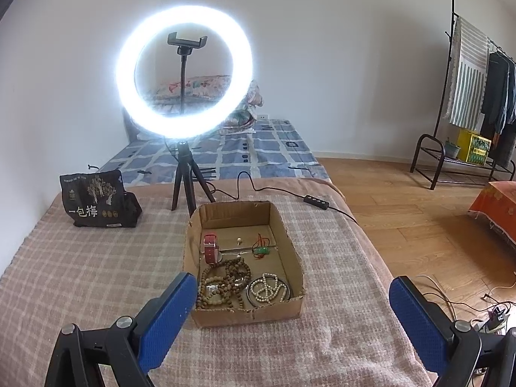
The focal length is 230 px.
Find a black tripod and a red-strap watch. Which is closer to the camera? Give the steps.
Black tripod: pixel (187, 168), depth ≈ 45.9 cm
Red-strap watch: pixel (210, 239), depth ≈ 38.3 cm
Comparison: 38.3 < 45.9
Closer to the camera: red-strap watch
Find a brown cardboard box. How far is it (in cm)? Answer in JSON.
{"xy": [231, 221], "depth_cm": 50.1}
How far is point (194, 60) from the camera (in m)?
1.300
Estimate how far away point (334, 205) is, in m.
0.624
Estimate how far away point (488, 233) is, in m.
1.127
